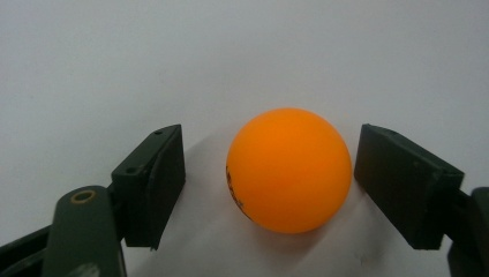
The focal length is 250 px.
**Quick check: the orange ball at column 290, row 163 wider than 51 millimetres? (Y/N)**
N

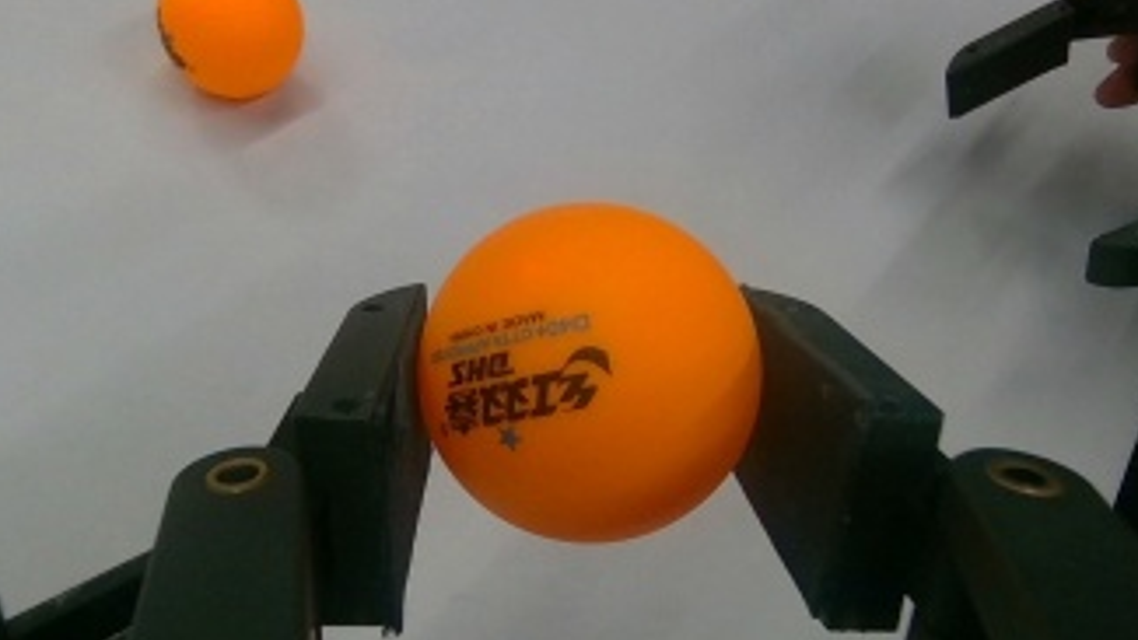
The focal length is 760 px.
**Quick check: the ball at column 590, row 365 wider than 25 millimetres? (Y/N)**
Y

